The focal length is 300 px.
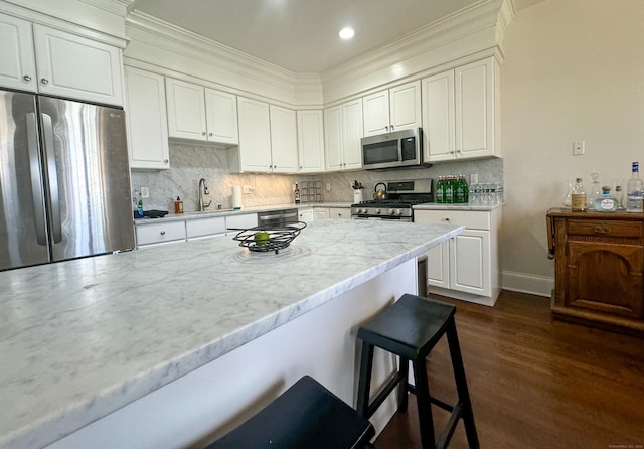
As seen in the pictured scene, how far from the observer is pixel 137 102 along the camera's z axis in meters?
2.71

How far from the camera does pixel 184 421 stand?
651mm

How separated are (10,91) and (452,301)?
147 inches

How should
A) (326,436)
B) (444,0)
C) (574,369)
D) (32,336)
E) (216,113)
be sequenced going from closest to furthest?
(32,336) < (326,436) < (574,369) < (444,0) < (216,113)

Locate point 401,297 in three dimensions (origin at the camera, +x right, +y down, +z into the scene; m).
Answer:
(0.36, 0.33, 1.35)

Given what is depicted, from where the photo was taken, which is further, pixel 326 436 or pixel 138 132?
pixel 138 132

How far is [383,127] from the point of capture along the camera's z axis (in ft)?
11.7

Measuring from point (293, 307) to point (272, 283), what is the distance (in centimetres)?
15

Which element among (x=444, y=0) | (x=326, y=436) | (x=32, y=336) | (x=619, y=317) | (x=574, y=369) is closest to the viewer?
(x=32, y=336)

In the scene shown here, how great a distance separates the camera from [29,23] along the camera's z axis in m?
1.97

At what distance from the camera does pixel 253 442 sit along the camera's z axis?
0.63 m

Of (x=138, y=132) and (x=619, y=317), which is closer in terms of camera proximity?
(x=619, y=317)

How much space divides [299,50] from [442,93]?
1.65 metres

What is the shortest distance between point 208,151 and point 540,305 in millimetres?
3787

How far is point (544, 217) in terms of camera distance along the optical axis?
2916 millimetres

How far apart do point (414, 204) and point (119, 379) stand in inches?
120

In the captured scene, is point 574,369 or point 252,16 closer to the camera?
point 574,369

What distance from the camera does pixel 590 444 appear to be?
50.9 inches

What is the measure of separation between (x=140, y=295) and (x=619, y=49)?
147 inches

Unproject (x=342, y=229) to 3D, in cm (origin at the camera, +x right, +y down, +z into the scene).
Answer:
(11, 2, 154)

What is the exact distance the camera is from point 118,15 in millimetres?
2338

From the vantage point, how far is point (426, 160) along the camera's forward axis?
3.27 m

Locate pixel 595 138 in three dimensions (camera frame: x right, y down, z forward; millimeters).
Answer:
(2376, -748, 2617)
